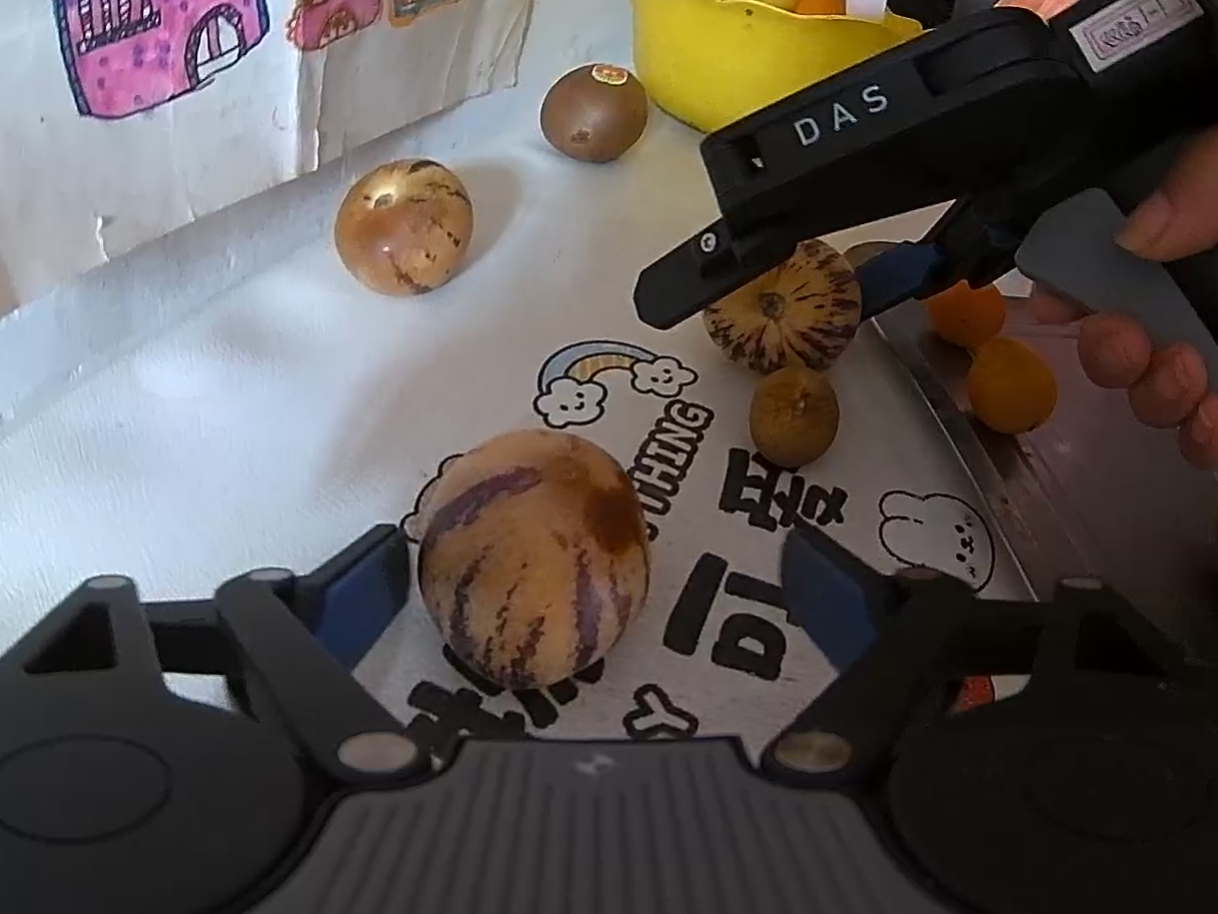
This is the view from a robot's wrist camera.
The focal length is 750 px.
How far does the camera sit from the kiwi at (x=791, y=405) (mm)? Roughly 203 mm
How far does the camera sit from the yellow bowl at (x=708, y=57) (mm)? Roughly 386 mm
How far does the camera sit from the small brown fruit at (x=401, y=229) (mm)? Roughly 234 mm
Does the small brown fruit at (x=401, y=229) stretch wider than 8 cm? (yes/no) No
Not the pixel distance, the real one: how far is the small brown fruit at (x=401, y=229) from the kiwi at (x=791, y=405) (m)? Roughly 0.133 m
